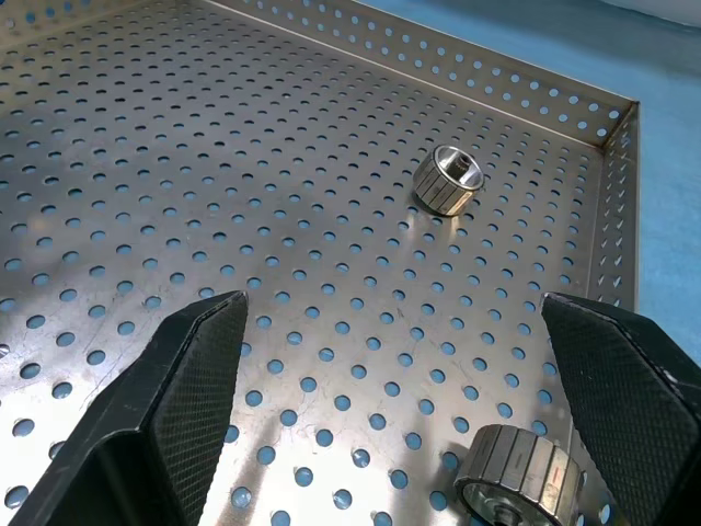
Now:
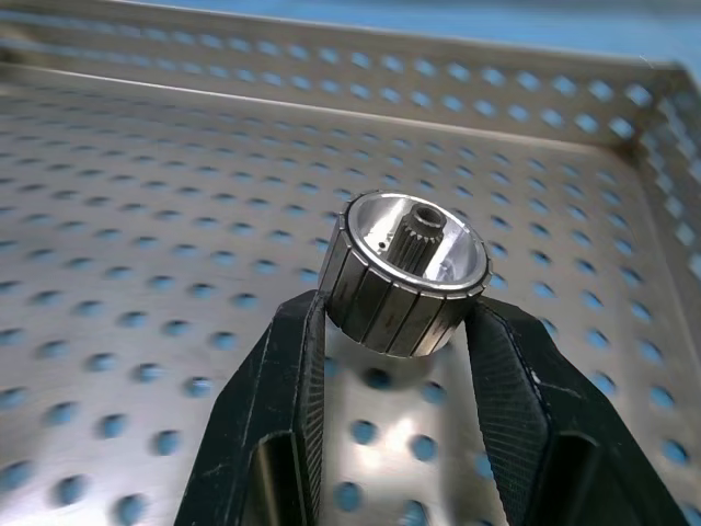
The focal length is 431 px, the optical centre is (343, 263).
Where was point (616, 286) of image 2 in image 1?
[566, 205]
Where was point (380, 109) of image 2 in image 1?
[462, 91]
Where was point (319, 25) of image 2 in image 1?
[440, 33]
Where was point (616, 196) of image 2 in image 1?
[585, 168]
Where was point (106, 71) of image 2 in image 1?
[299, 29]
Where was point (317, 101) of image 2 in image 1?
[425, 77]
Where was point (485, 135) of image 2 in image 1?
[521, 120]
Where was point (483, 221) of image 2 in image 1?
[507, 162]
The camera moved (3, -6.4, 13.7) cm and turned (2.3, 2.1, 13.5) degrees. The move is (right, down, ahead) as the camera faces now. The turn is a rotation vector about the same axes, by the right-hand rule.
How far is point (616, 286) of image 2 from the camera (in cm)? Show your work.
Match in image 1: (566, 205)
Lens distortion: small
Corrected for the turn = (566, 205) rotated by (-2.3, -2.1, -13.5) degrees = (528, 176)
Shift in y = 176 − 286 = -110 px
Pixels from centre = 176 − 263 = -87 px
Depth = (focal length × move down − pixels from centre × move ahead) ÷ shift = (431 × (-6.4) − (-87) × 13.7) ÷ (-110) = (-2758.4 − (-1191.9)) ÷ (-110) = -1566.5 ÷ (-110) = 14.2 cm
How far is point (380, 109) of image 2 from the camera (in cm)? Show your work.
Match in image 1: (462, 91)
Lens distortion: small
Corrected for the turn = (462, 91) rotated by (-2.3, -2.1, -13.5) degrees = (403, 91)
Shift in x = 403 − 380 = 23 px
Pixels from centre = 403 − 343 = 60 px
Depth = (focal length × move right − pixels from centre × move ahead) ÷ shift = (431 × 3 − 60 × 13.7) ÷ 23 = (1293 − 822) ÷ 23 = 471 ÷ 23 = 20.5 cm
